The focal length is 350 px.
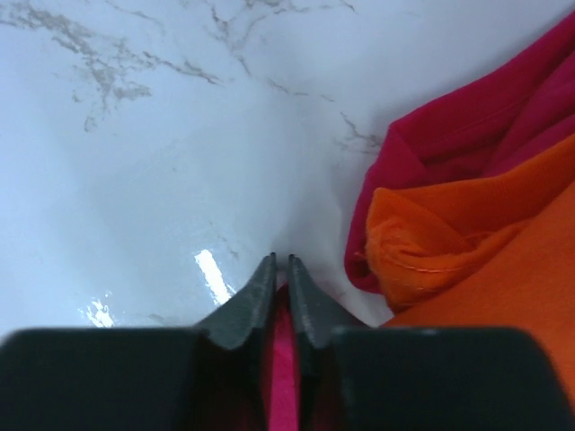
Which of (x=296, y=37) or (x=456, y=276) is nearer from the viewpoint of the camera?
(x=456, y=276)

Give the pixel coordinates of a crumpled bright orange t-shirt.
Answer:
(485,233)

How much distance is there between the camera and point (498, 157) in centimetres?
12.2

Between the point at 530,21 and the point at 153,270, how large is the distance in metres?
0.181

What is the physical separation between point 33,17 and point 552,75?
0.196m

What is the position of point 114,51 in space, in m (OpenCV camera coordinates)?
(-0.070, -0.067, 0.141)

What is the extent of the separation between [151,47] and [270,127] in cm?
5.8

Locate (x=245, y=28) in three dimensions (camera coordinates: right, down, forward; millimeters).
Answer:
(-16, -73, 136)

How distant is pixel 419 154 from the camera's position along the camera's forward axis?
0.132m

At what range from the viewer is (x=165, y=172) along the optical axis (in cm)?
14.9

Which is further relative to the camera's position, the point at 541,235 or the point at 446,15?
the point at 446,15

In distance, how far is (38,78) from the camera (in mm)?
146

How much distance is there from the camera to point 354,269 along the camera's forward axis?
0.143 metres

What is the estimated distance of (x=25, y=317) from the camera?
16.8 cm

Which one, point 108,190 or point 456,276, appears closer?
point 456,276

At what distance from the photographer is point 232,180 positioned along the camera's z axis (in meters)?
0.148

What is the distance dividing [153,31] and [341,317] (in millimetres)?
130

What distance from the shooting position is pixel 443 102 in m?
0.128
